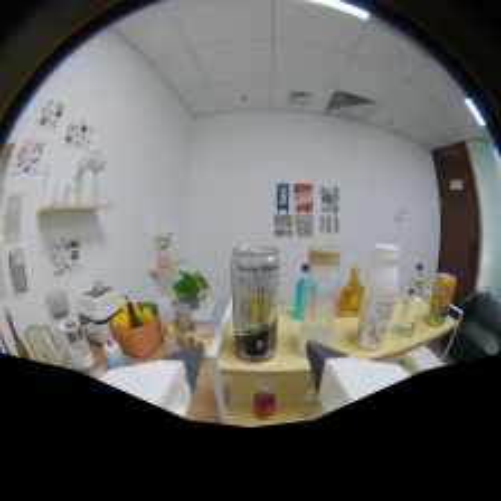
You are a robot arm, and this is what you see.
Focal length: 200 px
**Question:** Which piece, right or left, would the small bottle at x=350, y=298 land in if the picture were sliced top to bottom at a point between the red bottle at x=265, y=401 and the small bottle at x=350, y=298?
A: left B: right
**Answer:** B

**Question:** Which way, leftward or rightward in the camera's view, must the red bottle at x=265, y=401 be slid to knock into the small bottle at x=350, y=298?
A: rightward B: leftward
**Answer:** A

